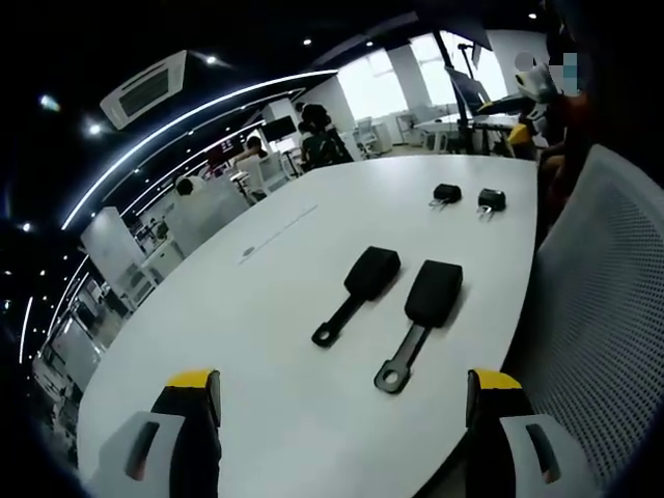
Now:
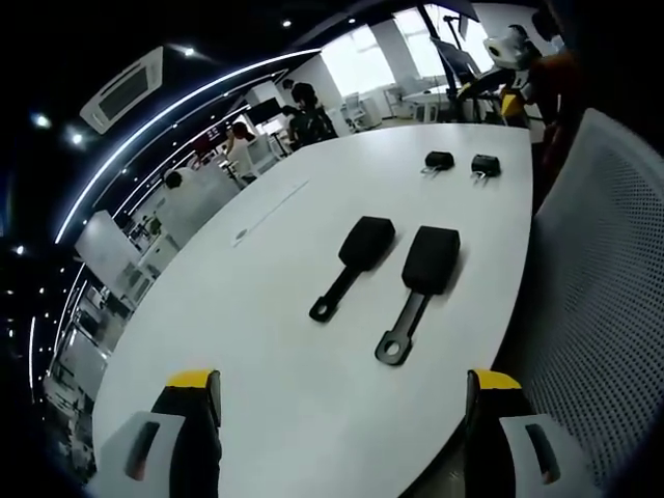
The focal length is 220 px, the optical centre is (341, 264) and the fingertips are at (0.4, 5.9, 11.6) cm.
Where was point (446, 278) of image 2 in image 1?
[447, 312]
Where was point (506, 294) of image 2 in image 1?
[504, 328]
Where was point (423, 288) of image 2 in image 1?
[424, 321]
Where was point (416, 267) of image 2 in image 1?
[419, 300]
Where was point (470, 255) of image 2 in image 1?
[471, 291]
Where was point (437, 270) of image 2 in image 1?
[439, 305]
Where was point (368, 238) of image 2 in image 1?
[374, 268]
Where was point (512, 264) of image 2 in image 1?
[511, 299]
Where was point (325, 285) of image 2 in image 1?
[328, 312]
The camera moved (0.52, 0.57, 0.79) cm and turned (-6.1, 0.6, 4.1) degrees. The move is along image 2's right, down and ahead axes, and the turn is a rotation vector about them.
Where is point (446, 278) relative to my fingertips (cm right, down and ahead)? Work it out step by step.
Same point in image 1: (447, 312)
Lens distortion: small
Without the rotation = (447, 312) rotated by (6.1, -0.6, -4.1) degrees = (445, 280)
Parallax in y = 280 - 278 = 2 px, too small to triangulate
Depth ≈ 20.7 cm
Right of the camera ≈ 10.7 cm
Down from the camera ≈ 1.4 cm
From the fingertips = (right, down, depth) - fingertips = (10.7, 1.4, 20.7) - (0.4, 5.9, 11.6) = (10.3, -4.5, 9.1) cm
Would the fingertips close on that exact spot? no
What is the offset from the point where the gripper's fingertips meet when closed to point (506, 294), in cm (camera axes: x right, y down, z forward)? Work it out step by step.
Same point in image 1: (504, 328)
Lens distortion: too large to triangulate
Depth ≈ 17.4 cm
Right of the camera ≈ 16.6 cm
Down from the camera ≈ 3.0 cm
From the fingertips = (right, down, depth) - fingertips = (16.6, 3.0, 17.4) - (0.4, 5.9, 11.6) = (16.2, -2.9, 5.8) cm
Would the fingertips close on that exact spot? no
